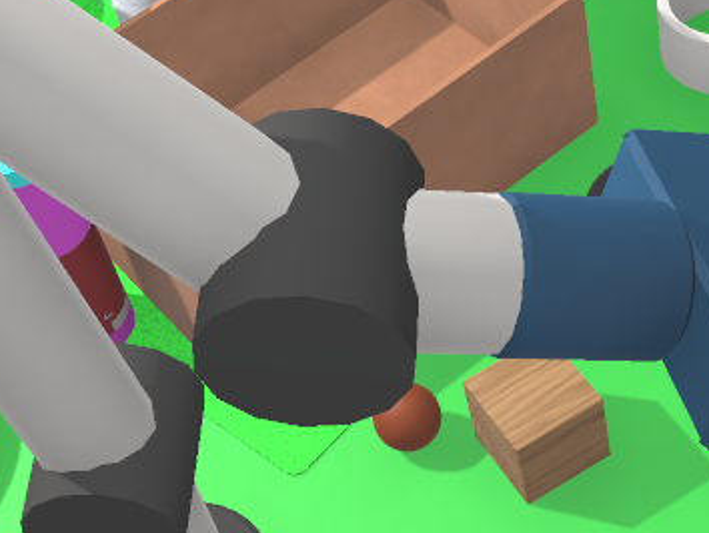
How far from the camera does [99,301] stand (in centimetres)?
109.9

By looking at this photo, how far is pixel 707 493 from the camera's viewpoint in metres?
0.997

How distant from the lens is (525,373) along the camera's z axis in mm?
1000

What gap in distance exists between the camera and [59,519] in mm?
852

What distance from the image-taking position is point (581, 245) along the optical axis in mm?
653

